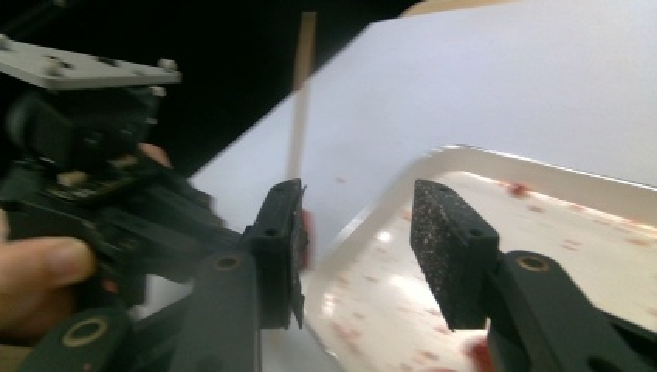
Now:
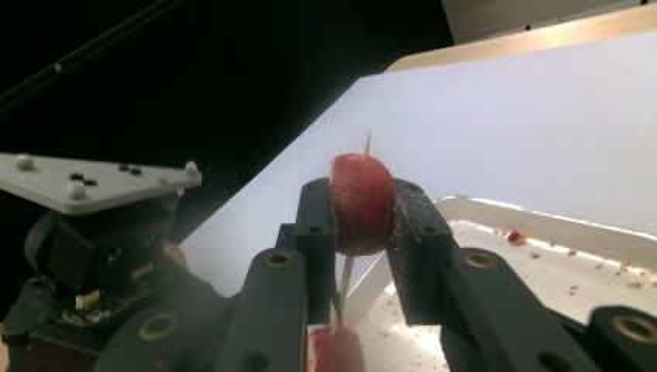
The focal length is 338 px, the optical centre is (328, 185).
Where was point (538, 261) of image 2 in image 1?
[540, 215]
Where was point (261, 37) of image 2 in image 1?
out of view
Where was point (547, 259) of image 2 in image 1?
[550, 214]
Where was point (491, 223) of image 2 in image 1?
[495, 175]
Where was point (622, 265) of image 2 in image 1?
[627, 221]
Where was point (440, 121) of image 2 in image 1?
[454, 69]
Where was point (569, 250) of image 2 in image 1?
[574, 204]
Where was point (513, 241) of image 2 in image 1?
[515, 194]
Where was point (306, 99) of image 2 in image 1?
[317, 47]
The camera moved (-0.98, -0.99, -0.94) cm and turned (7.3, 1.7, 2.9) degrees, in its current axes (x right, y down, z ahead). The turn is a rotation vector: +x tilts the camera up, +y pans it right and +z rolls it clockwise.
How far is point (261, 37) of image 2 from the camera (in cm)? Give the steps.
Same point in image 1: out of view, so can't triangulate
Estimated depth ≈ 102.6 cm
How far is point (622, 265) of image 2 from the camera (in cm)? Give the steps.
Same point in image 1: (627, 221)
Lens distortion: small
With the camera's turn undone = (627, 221) rotated by (-7.3, -1.7, -2.9) degrees = (617, 249)
Disparity in y = 249 − 265 = -16 px
Pixels from centre = 249 − 185 = 64 px
Depth = (focal length × move down − pixels from centre × move ahead) ÷ disparity = (338 × (-0.99) − 64 × (-0.94)) ÷ (-16) = (-334.62 − (-60.16)) ÷ (-16) = -274.46 ÷ (-16) = 17.2 cm
